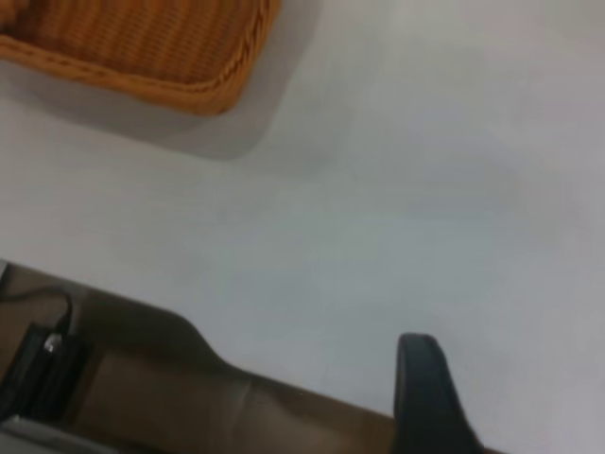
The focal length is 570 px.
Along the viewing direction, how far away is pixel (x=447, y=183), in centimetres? About 45.4 cm.
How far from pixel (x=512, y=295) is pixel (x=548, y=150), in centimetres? They're about 12.2 cm apart.
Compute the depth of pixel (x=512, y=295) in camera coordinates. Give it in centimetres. It's about 42.9 cm away.
